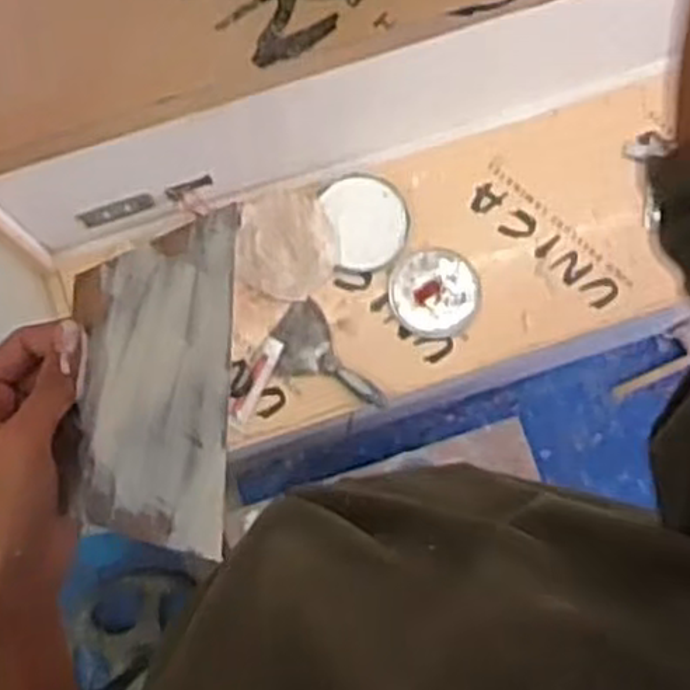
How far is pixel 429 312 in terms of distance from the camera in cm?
170.3

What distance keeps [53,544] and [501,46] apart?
1422mm

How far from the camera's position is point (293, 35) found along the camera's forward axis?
2.007 feet

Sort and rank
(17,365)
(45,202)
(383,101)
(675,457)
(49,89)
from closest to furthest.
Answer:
(675,457) → (17,365) → (49,89) → (45,202) → (383,101)

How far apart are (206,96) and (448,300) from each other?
3.700ft

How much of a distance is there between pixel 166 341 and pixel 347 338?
4.190 ft

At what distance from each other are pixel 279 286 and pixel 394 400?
0.28 m

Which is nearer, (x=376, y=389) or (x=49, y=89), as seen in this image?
(x=49, y=89)

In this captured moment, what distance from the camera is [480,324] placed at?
170.7 centimetres

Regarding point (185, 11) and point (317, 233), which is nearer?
point (185, 11)

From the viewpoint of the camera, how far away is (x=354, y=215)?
1709 mm

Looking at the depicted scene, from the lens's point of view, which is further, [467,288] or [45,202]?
[467,288]

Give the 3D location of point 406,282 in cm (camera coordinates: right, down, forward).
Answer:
(10.6, -10.9, 170.8)

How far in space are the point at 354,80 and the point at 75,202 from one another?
507 mm

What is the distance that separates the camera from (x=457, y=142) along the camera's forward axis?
1729 mm

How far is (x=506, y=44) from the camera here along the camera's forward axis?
5.468 ft

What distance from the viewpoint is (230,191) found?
64.87 inches

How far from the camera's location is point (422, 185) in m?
1.73

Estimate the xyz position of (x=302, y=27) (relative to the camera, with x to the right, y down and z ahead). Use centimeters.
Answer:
(-2.7, -19.8, 61.3)

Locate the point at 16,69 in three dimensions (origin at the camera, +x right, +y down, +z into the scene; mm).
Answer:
(-205, -172, 610)

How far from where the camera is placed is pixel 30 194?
151.5 centimetres

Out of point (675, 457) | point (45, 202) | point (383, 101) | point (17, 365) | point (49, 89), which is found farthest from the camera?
point (383, 101)

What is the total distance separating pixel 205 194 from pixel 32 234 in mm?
285
